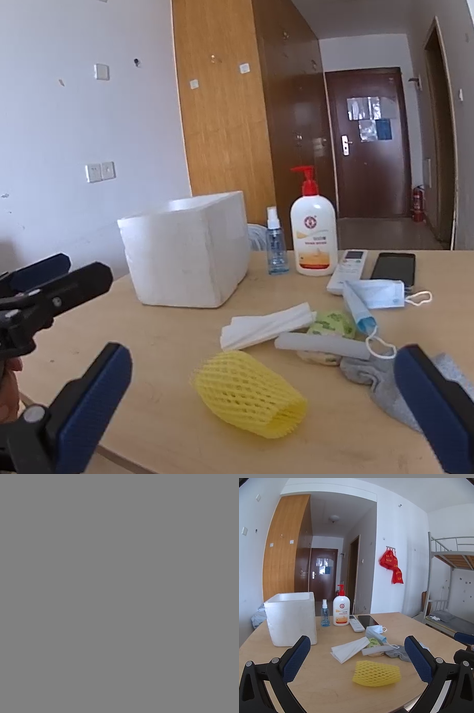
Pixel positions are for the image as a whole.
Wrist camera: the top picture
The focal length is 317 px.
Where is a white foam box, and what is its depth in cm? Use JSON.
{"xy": [187, 258], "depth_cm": 47.8}
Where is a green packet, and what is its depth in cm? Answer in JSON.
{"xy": [332, 322], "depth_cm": 36.1}
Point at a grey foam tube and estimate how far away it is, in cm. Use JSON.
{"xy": [322, 345], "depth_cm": 33.1}
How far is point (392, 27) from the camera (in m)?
2.95
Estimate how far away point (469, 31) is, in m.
1.11
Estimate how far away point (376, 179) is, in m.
3.93
